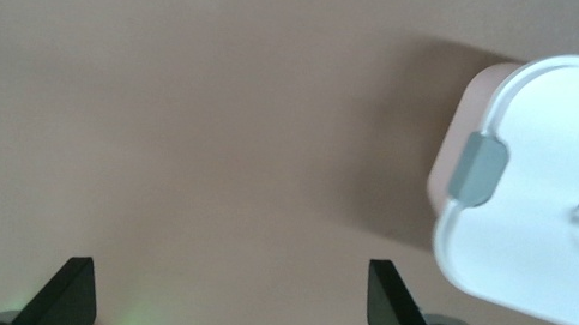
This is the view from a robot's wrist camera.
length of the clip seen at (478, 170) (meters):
0.067
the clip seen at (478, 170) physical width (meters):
0.037
